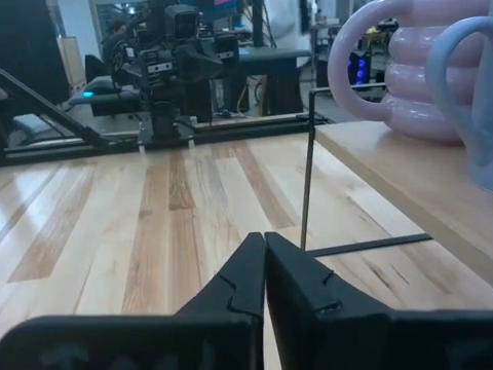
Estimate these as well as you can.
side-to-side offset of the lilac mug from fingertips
118 mm to the right.
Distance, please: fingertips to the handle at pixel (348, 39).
183 mm.
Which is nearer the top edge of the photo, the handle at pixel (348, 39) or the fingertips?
The handle at pixel (348, 39).
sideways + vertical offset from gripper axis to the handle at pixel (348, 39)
70 mm to the right, then 70 mm up.
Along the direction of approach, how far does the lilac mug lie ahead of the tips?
150 mm.
